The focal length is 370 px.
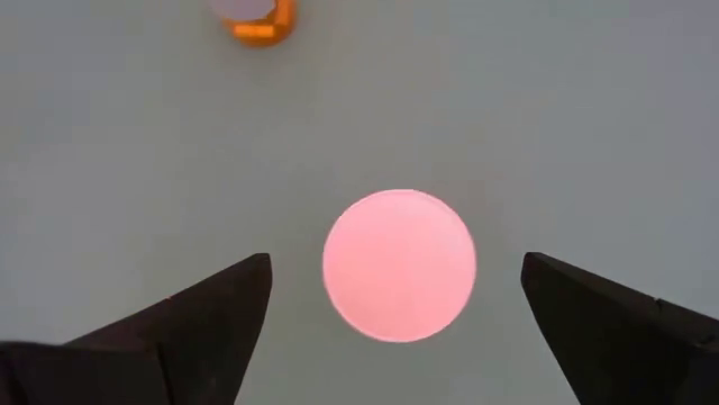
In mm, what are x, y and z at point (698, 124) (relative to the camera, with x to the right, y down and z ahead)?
(164, -39, 175)

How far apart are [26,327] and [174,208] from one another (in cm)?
9.1

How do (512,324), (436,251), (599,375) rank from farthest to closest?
(512,324)
(436,251)
(599,375)

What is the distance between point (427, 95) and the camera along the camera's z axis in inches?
7.05

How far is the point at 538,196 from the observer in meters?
0.173

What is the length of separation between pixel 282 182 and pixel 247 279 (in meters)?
0.093

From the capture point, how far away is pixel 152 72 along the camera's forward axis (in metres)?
0.183

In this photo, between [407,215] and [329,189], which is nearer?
[407,215]

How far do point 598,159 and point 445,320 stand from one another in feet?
0.410

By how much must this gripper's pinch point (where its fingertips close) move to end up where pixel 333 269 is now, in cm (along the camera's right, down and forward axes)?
(-1.9, 0.1, 0.1)

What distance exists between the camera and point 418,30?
7.17 inches

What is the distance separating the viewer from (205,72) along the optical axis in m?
0.183

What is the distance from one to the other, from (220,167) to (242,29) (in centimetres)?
6.4

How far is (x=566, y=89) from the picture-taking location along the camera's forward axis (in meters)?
0.178

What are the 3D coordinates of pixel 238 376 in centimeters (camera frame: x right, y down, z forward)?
(-2.9, 4.1, 8.6)

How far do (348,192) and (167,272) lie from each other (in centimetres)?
9.6

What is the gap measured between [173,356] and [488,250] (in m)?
0.143

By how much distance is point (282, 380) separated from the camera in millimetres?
167

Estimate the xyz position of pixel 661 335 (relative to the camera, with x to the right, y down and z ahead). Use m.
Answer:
(0.052, 0.023, 0.062)

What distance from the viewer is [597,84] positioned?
0.584 ft

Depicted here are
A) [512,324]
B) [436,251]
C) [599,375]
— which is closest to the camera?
[599,375]

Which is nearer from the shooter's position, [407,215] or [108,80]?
[407,215]

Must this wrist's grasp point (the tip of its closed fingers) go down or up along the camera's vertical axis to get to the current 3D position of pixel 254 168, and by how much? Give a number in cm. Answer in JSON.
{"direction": "up", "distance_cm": 3.6}

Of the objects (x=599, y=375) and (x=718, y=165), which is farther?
(x=718, y=165)

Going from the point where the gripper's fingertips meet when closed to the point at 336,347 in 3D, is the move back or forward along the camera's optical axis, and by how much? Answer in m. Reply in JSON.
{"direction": "forward", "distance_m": 0.059}

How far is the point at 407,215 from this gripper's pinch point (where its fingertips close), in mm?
16

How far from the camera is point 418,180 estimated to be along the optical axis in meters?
0.175
